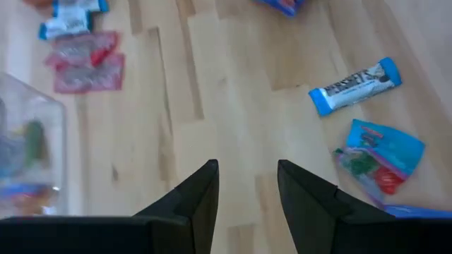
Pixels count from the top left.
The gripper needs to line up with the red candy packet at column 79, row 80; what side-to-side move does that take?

Left: 225 mm.

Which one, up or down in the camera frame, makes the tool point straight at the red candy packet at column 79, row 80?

Up.

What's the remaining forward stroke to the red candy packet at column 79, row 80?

About 234 mm.

